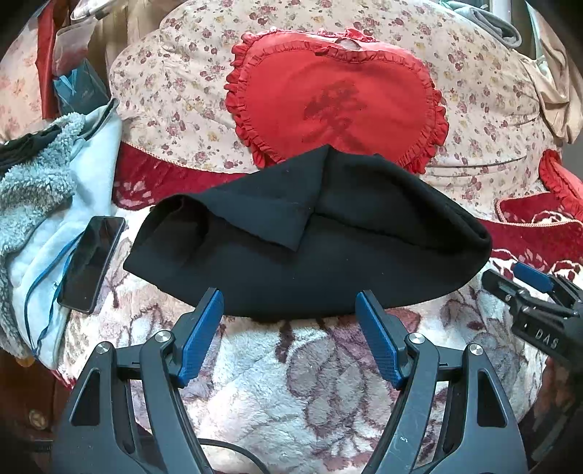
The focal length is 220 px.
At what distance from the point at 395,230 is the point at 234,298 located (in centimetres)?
19.1

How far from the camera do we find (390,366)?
6.8 centimetres

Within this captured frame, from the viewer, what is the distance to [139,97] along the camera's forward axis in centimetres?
45.8

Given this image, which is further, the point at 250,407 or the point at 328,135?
the point at 328,135

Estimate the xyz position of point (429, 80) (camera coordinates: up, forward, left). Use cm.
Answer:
(28.7, 26.9, -25.4)

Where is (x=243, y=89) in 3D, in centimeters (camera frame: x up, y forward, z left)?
(26.7, 33.3, 8.1)

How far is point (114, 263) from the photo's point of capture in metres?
0.234

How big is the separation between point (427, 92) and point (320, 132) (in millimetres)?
222

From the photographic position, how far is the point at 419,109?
303 mm

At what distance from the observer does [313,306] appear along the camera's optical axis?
0.197 m

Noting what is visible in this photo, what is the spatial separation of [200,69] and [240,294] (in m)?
0.578

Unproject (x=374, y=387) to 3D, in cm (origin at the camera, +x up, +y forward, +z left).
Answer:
(-13.0, 15.4, -7.4)

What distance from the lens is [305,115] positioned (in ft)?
1.091

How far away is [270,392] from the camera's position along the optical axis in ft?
0.507

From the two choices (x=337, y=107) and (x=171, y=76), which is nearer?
(x=337, y=107)

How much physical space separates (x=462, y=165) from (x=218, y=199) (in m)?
0.545

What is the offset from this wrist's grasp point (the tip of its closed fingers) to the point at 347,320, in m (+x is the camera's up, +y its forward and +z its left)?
(-0.043, 0.066, -0.056)

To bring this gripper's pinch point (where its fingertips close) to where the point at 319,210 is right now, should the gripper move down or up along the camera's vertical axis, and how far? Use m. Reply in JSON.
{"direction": "up", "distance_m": 0.067}

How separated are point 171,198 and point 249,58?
0.306 metres

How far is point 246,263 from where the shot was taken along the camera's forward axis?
21.8cm

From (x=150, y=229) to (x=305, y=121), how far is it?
0.288 m

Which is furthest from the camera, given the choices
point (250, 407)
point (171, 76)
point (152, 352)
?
point (171, 76)

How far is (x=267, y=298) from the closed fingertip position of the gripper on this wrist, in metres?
0.073

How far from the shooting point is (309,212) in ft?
0.811

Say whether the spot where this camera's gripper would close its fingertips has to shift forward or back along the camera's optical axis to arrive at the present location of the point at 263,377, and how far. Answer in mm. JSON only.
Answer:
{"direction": "forward", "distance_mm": 32}

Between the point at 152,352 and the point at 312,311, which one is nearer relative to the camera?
the point at 152,352

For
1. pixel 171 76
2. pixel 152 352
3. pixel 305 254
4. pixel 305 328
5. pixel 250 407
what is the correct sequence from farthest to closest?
pixel 171 76 > pixel 305 254 > pixel 305 328 > pixel 250 407 > pixel 152 352
